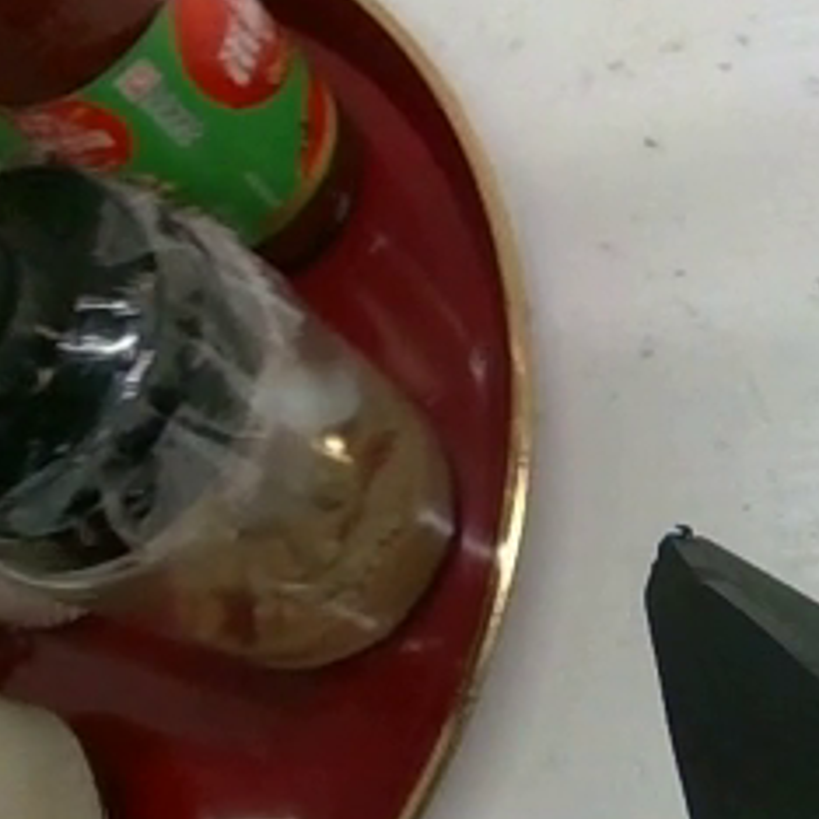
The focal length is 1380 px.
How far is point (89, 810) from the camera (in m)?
0.271
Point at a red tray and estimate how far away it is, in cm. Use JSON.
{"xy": [267, 792], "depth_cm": 27.1}
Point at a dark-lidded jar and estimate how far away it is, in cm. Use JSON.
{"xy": [110, 404], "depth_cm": 18.4}
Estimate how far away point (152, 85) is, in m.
0.250
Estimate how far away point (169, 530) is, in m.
0.200
